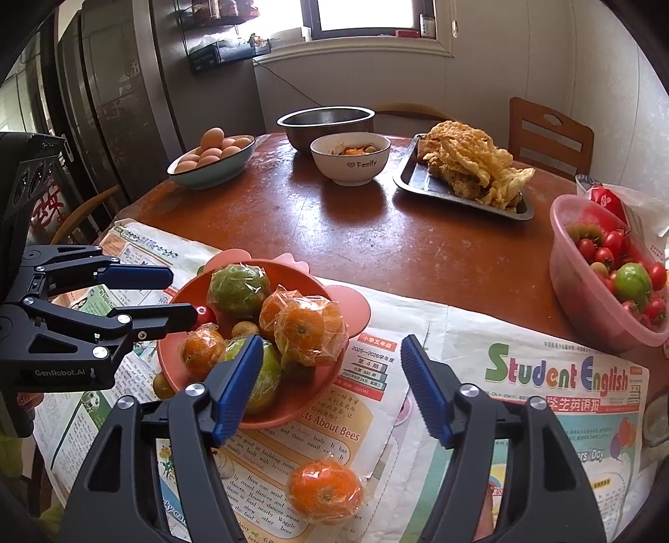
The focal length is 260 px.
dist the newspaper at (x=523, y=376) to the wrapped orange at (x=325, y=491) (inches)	6.2
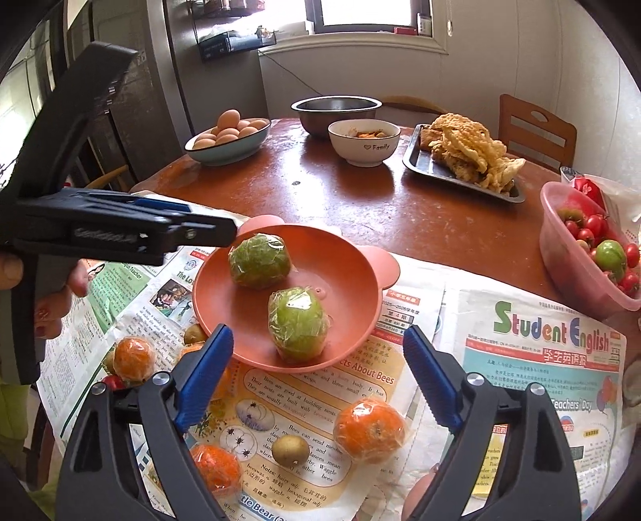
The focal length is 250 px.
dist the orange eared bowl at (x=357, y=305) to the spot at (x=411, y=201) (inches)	7.1
